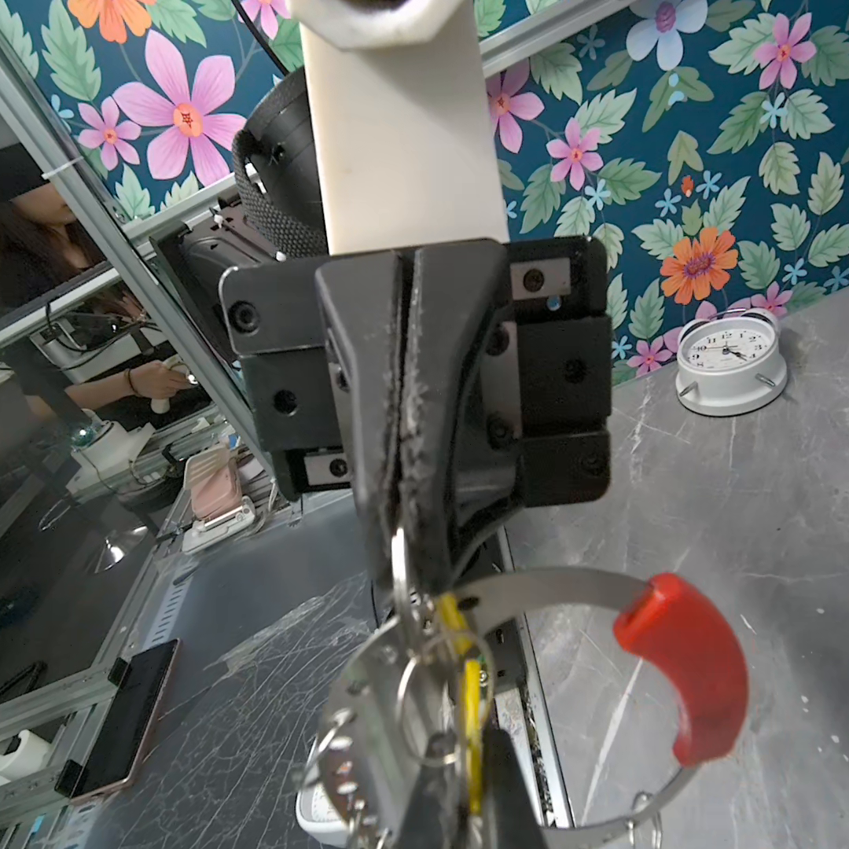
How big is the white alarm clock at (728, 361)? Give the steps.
True size ≈ 11.7 cm
Edge pixels: (719, 318), (739, 414)
Size in pixels = √((739 − 719)² + (414 − 318)²) = 98 px
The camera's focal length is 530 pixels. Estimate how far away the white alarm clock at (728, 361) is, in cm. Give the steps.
Depth = focal length × true size / size in pixels = 530 × 11.7 / 98 = 63.3 cm
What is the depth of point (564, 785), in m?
0.387
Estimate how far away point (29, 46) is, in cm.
51.5
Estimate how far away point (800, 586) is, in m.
0.423
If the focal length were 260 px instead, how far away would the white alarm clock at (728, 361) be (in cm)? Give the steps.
Depth = focal length × true size / size in pixels = 260 × 11.7 / 98 = 31.0 cm
